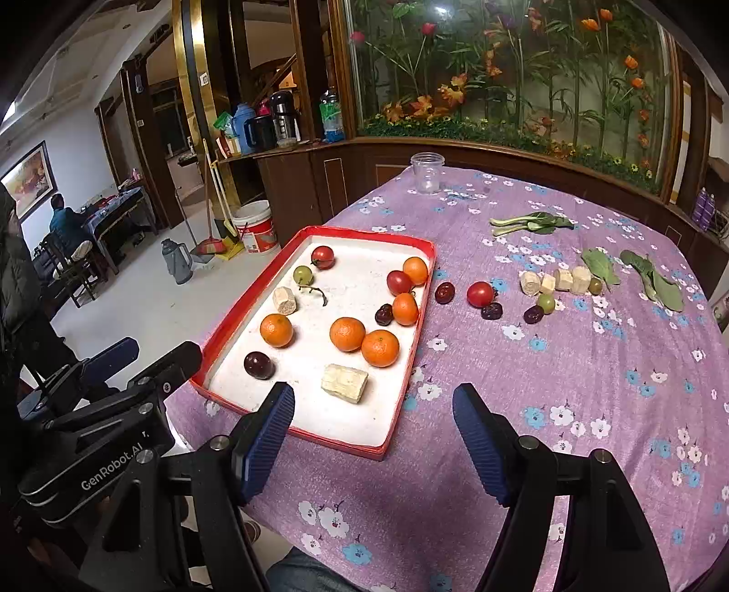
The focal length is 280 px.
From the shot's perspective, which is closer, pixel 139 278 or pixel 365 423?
pixel 365 423

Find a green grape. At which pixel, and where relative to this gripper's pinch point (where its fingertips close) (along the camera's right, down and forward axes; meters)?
(545, 302), offset (0.211, -0.050, 0.167)

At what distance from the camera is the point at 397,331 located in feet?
0.999

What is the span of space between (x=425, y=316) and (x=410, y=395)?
105 millimetres

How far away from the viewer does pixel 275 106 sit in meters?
1.406

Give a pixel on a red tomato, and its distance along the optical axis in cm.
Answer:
(480,293), 31.1 cm

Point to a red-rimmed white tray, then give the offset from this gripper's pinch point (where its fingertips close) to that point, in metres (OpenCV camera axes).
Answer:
[362, 237], offset (-0.015, -0.151, 0.282)

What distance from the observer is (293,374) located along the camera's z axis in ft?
0.880

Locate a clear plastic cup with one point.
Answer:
[427,173]

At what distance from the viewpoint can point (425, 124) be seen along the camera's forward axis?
1.193 meters

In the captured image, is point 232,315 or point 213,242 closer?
point 232,315

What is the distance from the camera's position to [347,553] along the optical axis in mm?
153

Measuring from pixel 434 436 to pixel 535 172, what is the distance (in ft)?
4.529

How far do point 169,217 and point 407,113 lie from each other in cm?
323.1

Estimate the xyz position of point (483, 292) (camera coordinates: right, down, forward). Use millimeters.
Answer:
(131, -25, 310)

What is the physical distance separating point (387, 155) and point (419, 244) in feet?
4.006

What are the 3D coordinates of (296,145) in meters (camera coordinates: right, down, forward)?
(-0.452, -1.005, 1.412)

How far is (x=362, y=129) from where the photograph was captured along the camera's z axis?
1340mm

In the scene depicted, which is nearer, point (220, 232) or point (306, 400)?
point (306, 400)

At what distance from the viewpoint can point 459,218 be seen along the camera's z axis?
0.499 m

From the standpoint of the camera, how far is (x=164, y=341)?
1.404 metres
